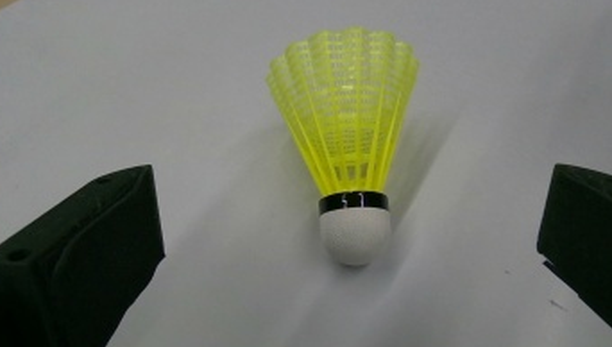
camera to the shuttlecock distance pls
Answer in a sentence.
The shuttlecock has a depth from the camera of 14.2cm.
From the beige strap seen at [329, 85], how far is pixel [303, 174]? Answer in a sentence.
I can't answer that: there isn't a beige strap in the photo.
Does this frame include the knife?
No.
